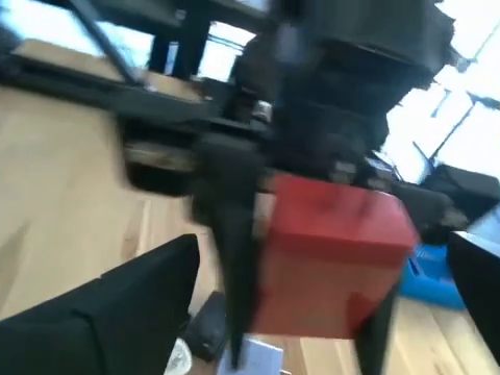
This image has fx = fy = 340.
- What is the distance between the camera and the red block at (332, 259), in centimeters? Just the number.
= 10.6
